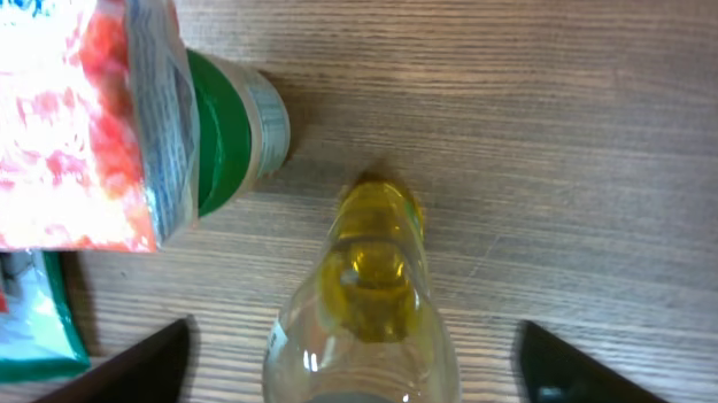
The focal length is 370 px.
### Depth ordering question: point (263, 273) in front of point (338, 101) relative to the camera?
Nope

### At what distance from the camera does point (191, 208) appear? Give it in cm.
Approx. 11.2 cm

### how far is it point (18, 47) to point (248, 269)
Give it in cm.
Approx. 15.5 cm

